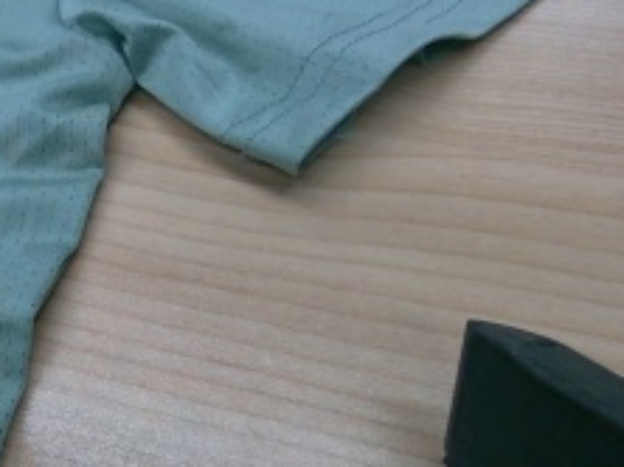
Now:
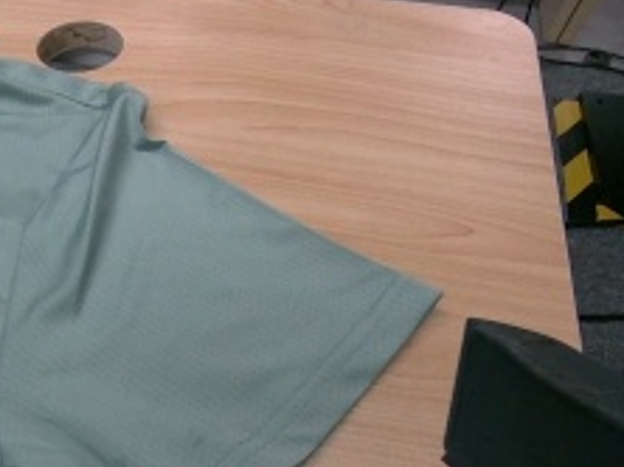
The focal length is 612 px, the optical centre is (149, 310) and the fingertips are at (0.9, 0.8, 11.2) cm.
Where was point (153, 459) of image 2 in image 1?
[270, 18]
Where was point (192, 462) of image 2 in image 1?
[325, 24]
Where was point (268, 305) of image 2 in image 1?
out of view
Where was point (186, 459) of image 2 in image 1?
[317, 22]
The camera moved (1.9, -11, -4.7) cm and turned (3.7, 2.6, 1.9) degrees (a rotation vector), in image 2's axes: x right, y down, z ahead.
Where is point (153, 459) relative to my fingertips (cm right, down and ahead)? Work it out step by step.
In image 1: (270, 18)
Lens distortion: small
Without the rotation = (270, 18) rotated by (-3.7, -2.6, -1.9) degrees = (230, 64)
Disparity in y = 64 - 459 = -395 px
Pixels from centre = 64 - 310 = -246 px
Depth = (focal length * move down - pixels from centre * move ahead) / disparity = (612 * (-11) - (-246) * (-4.7)) / (-395) = (-6732 - 1156.2) / (-395) = -7888.2 / (-395) = 20.0 cm
Right of the camera = (x - centre x) * depth / focal length = (153 - 149) * 20.0 / 612 = 0.1 cm
Down from the camera = (y - centre y) * depth / focal length = (459 - 310) * 20.0 / 612 = 4.9 cm
Offset = (right, down, depth) - fingertips = (0.1, 4.9, 20.0) - (0.9, 0.8, 11.2) = (-0.8, 4.1, 8.8) cm
Is that point where the fingertips would close? no
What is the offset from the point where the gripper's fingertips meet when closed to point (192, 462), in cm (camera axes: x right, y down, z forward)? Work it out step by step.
In image 1: (325, 24)
Lens distortion: small
Without the rotation = (325, 24) rotated by (-3.7, -2.6, -1.9) degrees = (282, 69)
Disparity in y = 69 - 462 = -393 px
Pixels from centre = 69 - 310 = -241 px
Depth = (focal length * move down - pixels from centre * move ahead) / disparity = (612 * (-11) - (-241) * (-4.7)) / (-393) = (-6732 - 1132.7) / (-393) = -7864.7 / (-393) = 20.0 cm
Right of the camera = (x - centre x) * depth / focal length = (192 - 149) * 20.0 / 612 = 1.4 cm
Down from the camera = (y - centre y) * depth / focal length = (462 - 310) * 20.0 / 612 = 5.0 cm
Offset = (right, down, depth) - fingertips = (1.4, 5.0, 20.0) - (0.9, 0.8, 11.2) = (0.5, 4.2, 8.8) cm
Is that point where the fingertips would close? no
